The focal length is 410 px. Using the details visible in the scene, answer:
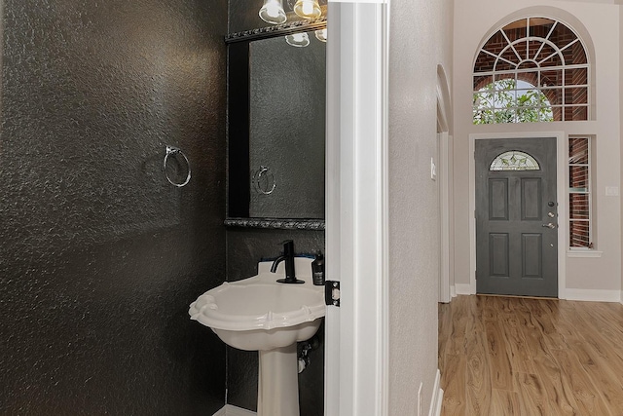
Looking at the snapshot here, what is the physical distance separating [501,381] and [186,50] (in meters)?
2.57

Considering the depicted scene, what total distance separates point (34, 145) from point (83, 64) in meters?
0.33

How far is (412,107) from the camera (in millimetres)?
1381

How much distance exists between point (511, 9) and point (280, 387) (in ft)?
15.9

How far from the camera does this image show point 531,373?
262cm

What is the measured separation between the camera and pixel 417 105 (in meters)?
1.50

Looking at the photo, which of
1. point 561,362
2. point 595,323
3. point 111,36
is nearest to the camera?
point 111,36

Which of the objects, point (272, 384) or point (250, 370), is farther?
point (250, 370)

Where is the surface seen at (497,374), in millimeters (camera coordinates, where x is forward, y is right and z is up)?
(2609, 1186, -1059)

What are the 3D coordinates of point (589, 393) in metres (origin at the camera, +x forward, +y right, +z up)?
(2.34, 1.59, -1.06)

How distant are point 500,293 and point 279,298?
385 cm

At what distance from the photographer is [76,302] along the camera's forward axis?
1.39m

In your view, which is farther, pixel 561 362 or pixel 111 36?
pixel 561 362

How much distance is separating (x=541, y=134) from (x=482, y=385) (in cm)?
322

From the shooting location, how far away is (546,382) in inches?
98.0

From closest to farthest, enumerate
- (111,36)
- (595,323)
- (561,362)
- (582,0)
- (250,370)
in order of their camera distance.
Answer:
(111,36) < (250,370) < (561,362) < (595,323) < (582,0)

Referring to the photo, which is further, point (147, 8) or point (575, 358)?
point (575, 358)

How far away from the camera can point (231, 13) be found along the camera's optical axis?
2.12m

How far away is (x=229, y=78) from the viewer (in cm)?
211

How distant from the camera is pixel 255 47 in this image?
206 cm

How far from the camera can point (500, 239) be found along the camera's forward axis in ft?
15.5

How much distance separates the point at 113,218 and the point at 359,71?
3.60ft

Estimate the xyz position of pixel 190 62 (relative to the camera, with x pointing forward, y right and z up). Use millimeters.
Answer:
(1857, -549, 657)
